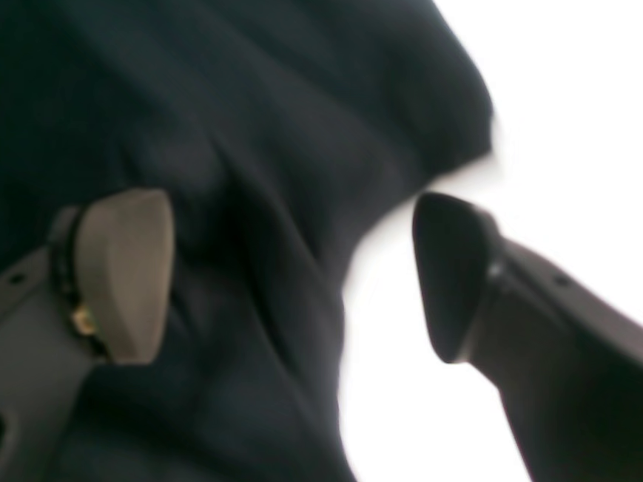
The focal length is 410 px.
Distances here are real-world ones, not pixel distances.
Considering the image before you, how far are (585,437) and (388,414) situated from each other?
0.141 metres

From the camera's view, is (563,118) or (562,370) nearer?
(562,370)

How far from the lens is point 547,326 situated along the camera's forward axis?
67 mm

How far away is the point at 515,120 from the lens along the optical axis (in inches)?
8.21

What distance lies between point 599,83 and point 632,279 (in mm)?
97

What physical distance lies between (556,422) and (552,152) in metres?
0.177

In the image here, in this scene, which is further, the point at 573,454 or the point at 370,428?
the point at 370,428

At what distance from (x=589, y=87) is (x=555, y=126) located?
1.03 inches

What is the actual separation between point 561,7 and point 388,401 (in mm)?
213

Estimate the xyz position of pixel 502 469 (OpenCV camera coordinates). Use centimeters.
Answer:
(8.3, 10.6, 19.4)

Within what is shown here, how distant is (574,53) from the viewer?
0.694 ft

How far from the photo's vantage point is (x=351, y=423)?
0.189 meters

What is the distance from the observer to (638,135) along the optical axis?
0.210 metres

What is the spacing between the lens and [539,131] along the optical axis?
8.22 inches

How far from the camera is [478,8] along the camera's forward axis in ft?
0.691

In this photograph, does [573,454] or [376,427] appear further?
[376,427]

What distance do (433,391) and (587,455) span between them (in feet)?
0.458

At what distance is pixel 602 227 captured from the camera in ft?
0.679

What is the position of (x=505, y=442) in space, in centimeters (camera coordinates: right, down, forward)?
(8.5, 9.4, 19.5)

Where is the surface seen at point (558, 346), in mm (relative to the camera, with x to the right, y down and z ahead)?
(36, 16, 65)

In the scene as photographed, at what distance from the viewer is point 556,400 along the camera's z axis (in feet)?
0.215
